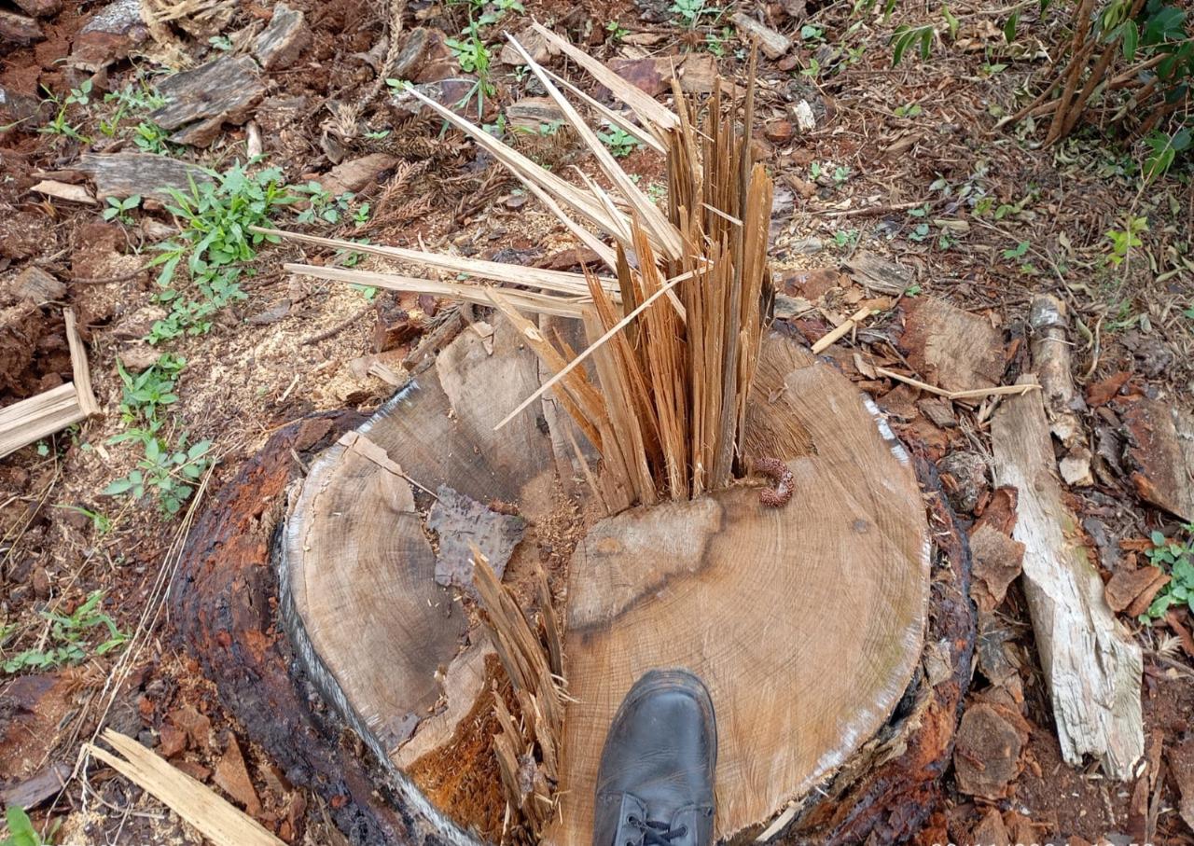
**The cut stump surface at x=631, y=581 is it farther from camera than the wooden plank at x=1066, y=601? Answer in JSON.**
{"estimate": false}

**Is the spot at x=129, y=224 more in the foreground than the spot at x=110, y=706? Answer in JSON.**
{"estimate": false}

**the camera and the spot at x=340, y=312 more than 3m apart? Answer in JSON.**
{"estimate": false}

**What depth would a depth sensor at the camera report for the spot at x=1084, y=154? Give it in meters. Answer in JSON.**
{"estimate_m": 1.241}

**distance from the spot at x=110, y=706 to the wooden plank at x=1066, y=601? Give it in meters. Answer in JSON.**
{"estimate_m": 1.070}

